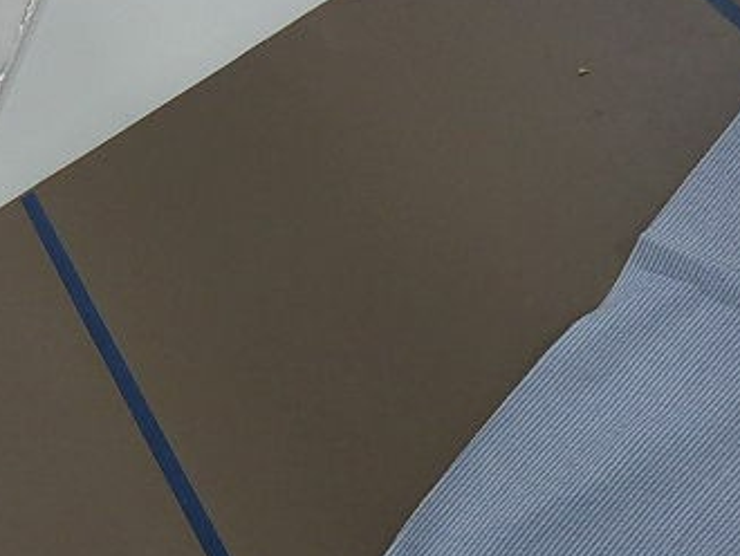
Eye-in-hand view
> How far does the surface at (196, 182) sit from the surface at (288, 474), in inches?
Around 7.6in, point to point.
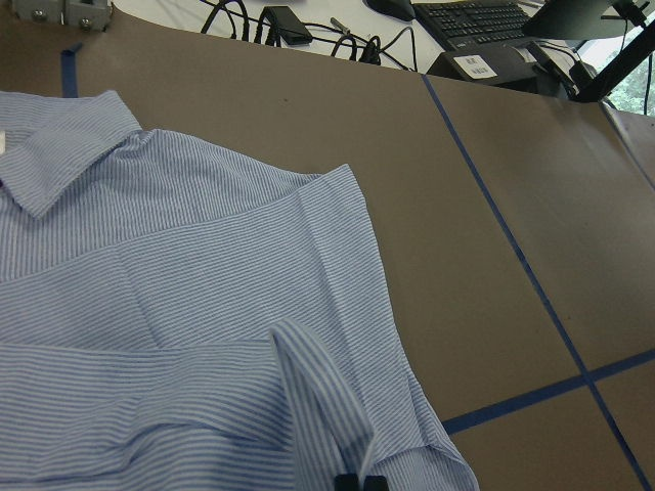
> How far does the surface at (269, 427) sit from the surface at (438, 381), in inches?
Around 6.2in, point to point.
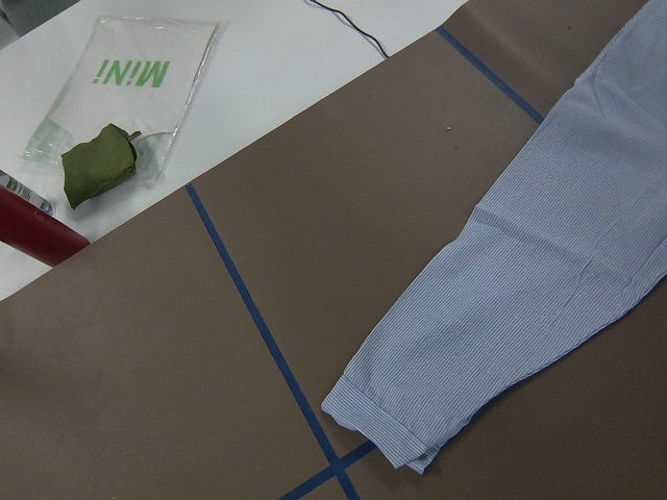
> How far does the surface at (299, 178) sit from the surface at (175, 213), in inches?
Around 6.6in, point to point.
